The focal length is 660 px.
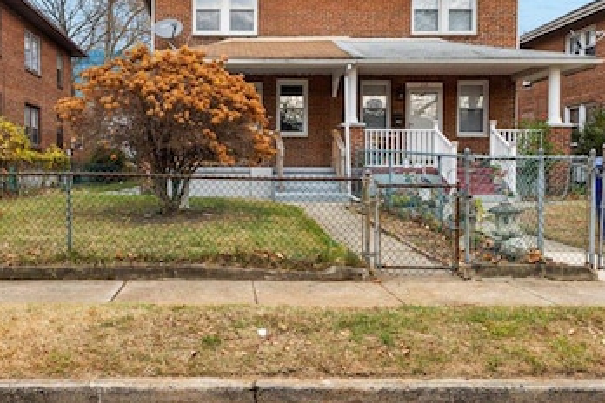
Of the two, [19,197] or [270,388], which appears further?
[19,197]

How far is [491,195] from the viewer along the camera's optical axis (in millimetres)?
12465

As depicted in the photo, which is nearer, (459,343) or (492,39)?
(459,343)

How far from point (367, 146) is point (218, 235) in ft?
24.7

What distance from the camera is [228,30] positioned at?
59.5 ft

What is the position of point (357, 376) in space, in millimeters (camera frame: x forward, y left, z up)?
(4454, -341, -1133)

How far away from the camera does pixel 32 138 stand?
2389 centimetres

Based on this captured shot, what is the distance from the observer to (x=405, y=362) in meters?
4.67

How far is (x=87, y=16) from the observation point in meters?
37.1

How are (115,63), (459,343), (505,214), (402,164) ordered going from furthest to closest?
(402,164)
(115,63)
(505,214)
(459,343)

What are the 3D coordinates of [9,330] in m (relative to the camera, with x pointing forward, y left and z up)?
(4.86, 2.23, -0.99)

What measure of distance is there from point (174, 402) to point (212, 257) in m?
3.32

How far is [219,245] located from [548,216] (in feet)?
21.8

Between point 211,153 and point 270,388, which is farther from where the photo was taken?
point 211,153

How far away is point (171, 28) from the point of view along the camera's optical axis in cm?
1646

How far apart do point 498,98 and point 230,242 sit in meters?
12.4

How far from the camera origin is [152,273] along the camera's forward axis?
712 cm

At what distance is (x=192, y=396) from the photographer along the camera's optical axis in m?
4.15

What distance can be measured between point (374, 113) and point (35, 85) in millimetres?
13545

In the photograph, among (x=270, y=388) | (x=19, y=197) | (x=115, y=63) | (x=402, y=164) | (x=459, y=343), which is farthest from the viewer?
(x=402, y=164)

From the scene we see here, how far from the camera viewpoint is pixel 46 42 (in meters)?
25.7

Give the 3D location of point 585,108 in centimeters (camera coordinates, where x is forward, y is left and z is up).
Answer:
(2711, -1073, 361)

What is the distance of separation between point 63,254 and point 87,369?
3391mm
